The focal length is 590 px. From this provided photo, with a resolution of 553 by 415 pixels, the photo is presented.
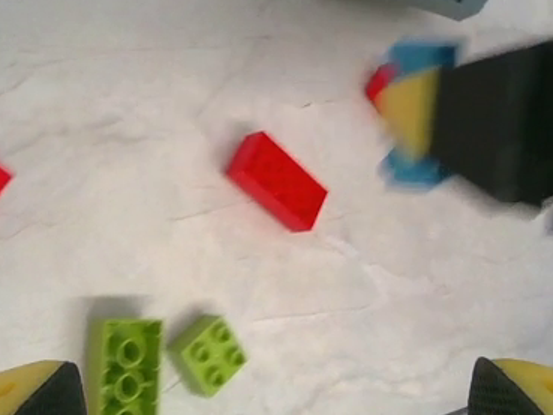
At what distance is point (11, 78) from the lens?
28.3 cm

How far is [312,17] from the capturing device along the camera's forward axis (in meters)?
0.423

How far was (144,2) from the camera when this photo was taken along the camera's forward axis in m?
0.334

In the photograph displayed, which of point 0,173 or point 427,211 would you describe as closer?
point 0,173

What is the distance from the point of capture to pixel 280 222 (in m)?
0.383

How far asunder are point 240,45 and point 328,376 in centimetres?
22.6

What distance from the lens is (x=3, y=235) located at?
276 mm

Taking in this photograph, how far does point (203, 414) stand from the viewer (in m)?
0.335

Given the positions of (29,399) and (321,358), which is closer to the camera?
(29,399)

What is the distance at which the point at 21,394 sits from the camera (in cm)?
7.7

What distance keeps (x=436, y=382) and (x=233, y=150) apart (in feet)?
0.835

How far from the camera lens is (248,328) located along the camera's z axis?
0.360 metres

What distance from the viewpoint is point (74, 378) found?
0.091 meters

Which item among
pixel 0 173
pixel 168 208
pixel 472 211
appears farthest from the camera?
pixel 472 211

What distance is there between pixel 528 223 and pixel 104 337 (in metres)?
0.458

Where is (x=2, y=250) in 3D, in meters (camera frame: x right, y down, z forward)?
(-0.128, 0.020, 0.275)

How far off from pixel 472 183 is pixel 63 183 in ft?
0.647

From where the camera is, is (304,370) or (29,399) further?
(304,370)

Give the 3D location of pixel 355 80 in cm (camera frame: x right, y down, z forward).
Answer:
(6.1, -9.8, 44.6)

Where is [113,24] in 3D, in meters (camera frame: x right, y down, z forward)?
(-0.091, -0.102, 0.320)

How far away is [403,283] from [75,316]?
0.257 meters

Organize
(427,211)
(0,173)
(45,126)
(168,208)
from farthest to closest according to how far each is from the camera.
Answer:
1. (427,211)
2. (168,208)
3. (45,126)
4. (0,173)

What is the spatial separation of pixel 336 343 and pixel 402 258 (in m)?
0.095
